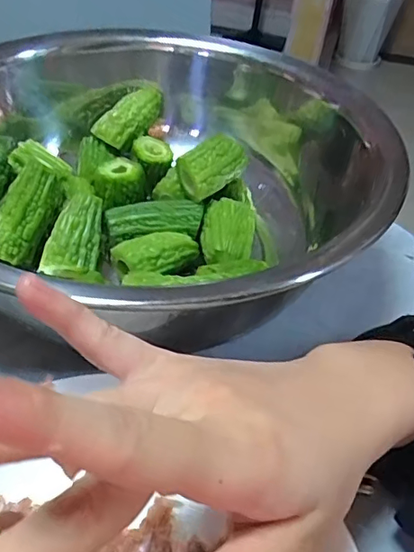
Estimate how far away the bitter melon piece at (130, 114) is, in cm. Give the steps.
Endpoints: (103, 142), (161, 92)
Physical size ≈ 6.5 cm
Size in pixels = √((161 - 103)² + (142 - 92)²) = 77 px
Focal length ≈ 520 px
Distance from the camera = focal length · physical size / size in pixels = 520 · 6.5 / 77 = 43.9 cm
